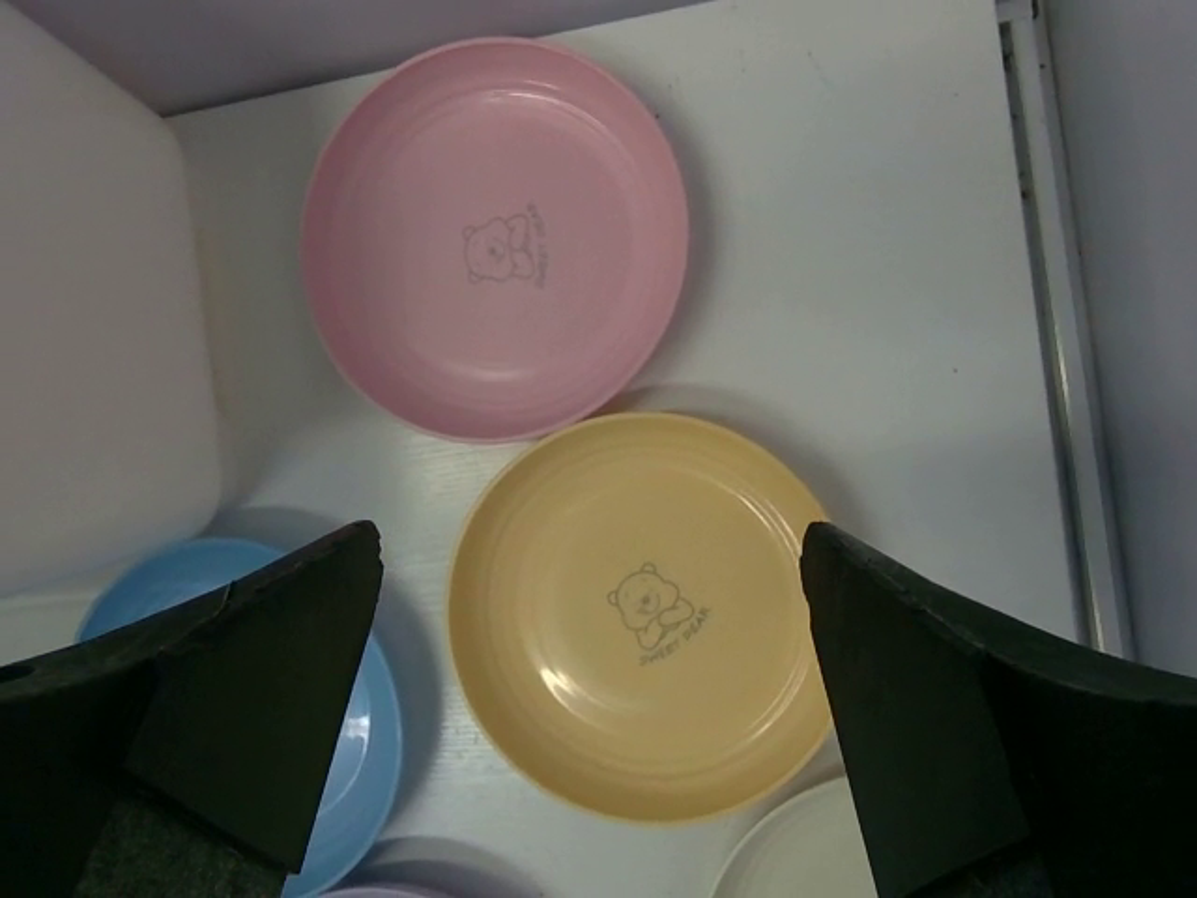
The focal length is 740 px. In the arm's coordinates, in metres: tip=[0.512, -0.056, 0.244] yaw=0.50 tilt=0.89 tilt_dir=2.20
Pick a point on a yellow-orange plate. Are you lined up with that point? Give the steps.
Yellow-orange plate: pixel (646, 618)
Going straight down, the gripper lands at: (675, 486)
Error right in the image ≈ -0.015 m
Error up in the image ≈ -0.067 m
Image right, in the arm's axes = (cos(yaw), sin(yaw)) = (cos(0.50), sin(0.50)) = (0.878, 0.479)
Image up, in the arm's axes = (-sin(yaw), cos(yaw)) = (-0.479, 0.878)
Move = error right × image right + error up × image up = -0.015 × (0.878, 0.479) + (-0.067) × (-0.479, 0.878) = (0.019, -0.066) m
New position = tip + move = (0.512, -0.056) + (0.019, -0.066) = (0.531, -0.122) m
Length of the move = √(0.019² + (-0.066)²) = 0.069 m
Lined up (within 0.02 m)? 0.069 ≥ 0.02, so no
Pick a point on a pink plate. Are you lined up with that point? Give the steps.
Pink plate: pixel (496, 244)
Going straight down, the gripper lands at: (675, 486)
Error right in the image ≈ -0.093 m
Error up in the image ≈ 0.125 m
Image right, in the arm's axes = (cos(yaw), sin(yaw)) = (cos(0.50), sin(0.50)) = (0.878, 0.479)
Image up, in the arm's axes = (-sin(yaw), cos(yaw)) = (-0.479, 0.878)
Move = error right × image right + error up × image up = -0.093 × (0.878, 0.479) + 0.125 × (-0.479, 0.878) = (-0.142, 0.065) m
New position = tip + move = (0.512, -0.056) + (-0.142, 0.065) = (0.370, 0.009) m
Length of the move = √((-0.142)² + 0.065²) = 0.156 m
Lined up (within 0.02 m)? 0.156 ≥ 0.02, so no
